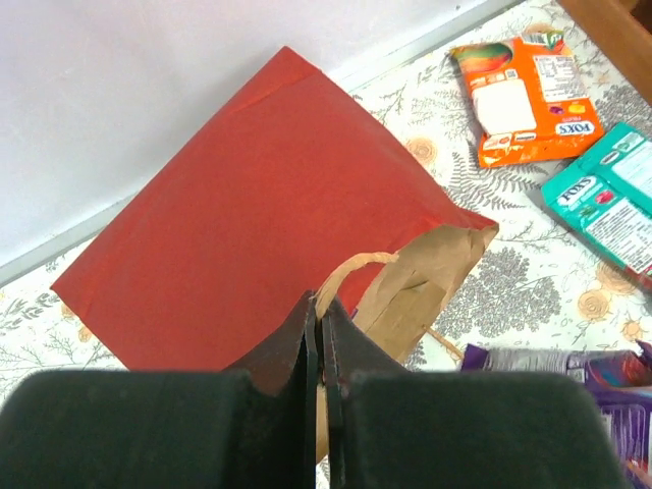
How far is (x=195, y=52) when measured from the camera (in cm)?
38.0

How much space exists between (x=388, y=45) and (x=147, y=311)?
421 millimetres

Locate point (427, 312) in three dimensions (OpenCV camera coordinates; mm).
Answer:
(100, 63, 400)

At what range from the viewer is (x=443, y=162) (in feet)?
1.48

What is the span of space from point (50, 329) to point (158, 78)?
0.31m

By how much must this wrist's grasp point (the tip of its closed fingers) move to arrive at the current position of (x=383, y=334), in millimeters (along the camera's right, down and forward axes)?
(60, 67, 252)

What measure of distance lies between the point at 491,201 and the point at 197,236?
1.004 feet

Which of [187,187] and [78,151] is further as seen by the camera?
[78,151]

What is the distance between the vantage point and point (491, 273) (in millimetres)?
405

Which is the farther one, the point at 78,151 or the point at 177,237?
the point at 78,151

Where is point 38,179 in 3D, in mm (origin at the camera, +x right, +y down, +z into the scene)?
(-308, -75, 416)

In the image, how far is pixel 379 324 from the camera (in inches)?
15.93

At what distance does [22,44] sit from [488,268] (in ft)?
1.48

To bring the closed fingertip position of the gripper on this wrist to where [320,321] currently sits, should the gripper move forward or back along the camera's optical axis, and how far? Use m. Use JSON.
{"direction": "back", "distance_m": 0.036}

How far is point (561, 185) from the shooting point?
0.40 metres

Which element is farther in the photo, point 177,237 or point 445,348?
point 445,348

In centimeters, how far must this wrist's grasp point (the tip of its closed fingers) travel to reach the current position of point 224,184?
22.1

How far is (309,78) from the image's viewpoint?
374 mm

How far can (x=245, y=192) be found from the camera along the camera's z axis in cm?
33.6

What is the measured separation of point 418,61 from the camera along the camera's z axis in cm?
49.7

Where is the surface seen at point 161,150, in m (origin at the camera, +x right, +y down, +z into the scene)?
(-0.198, -0.118, 0.466)

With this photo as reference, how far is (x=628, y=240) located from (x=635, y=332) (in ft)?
0.28

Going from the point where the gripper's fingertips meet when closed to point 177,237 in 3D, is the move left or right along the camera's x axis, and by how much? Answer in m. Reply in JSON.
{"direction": "left", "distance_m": 0.122}

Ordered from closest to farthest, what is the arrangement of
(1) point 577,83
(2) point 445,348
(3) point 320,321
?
(3) point 320,321
(2) point 445,348
(1) point 577,83

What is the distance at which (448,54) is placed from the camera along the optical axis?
49.3 cm

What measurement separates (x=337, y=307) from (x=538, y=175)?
0.39 m

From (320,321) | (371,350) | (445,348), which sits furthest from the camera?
(445,348)
